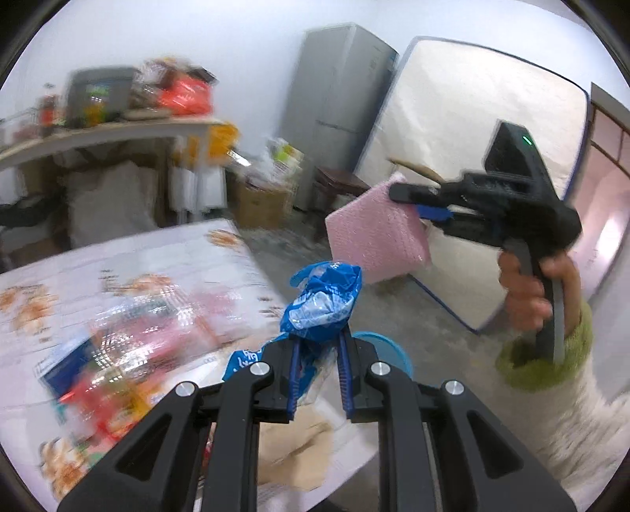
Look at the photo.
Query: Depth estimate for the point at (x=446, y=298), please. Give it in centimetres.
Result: The point at (x=446, y=298) appears at a camera distance of 143 centimetres.
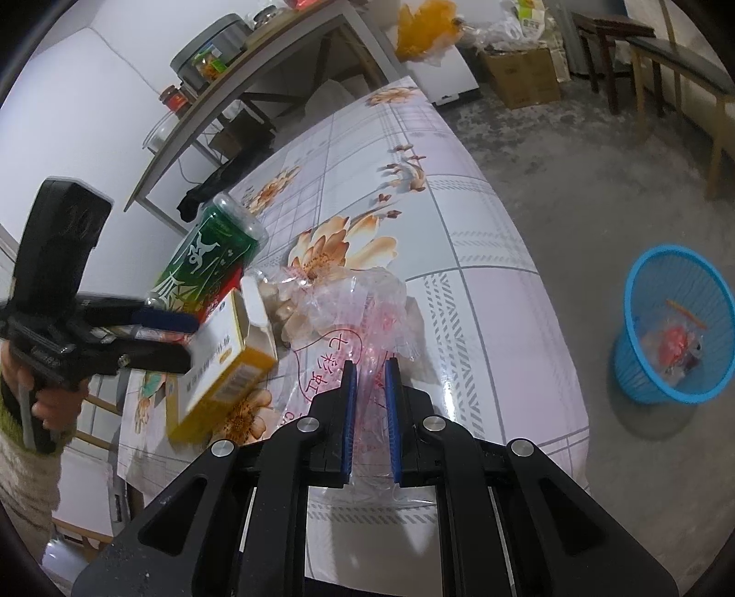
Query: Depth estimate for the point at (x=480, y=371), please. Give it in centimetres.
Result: The point at (x=480, y=371) appears at a camera distance of 11 centimetres.
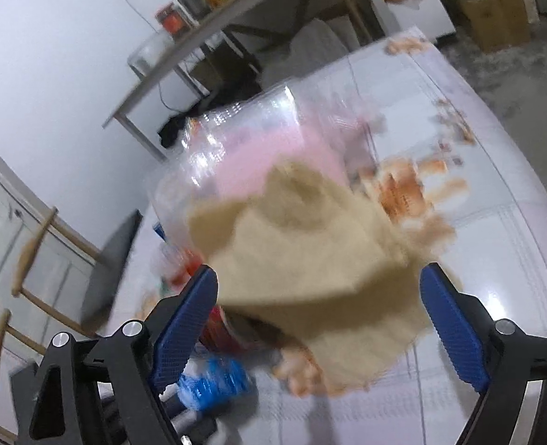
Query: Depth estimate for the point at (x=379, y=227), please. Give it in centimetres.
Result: The point at (x=379, y=227) appears at a camera distance of 14 centimetres.
